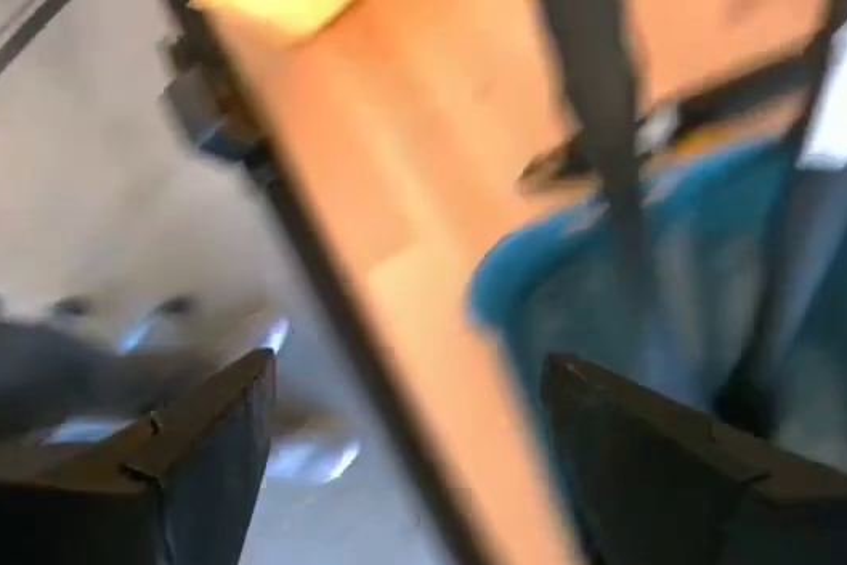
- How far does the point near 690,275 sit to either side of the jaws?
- 145 millimetres to the right
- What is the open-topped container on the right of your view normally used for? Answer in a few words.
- Holding or carrying things
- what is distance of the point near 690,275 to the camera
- 248 millimetres
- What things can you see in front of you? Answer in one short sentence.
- I can see two dark gripper fingers, a teal container, long dark objects in and near it, a wood-like surface, a grey area with shiny objects, and something bright yellow at the top.
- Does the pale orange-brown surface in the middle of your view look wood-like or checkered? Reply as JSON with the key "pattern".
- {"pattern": "wood-like"}
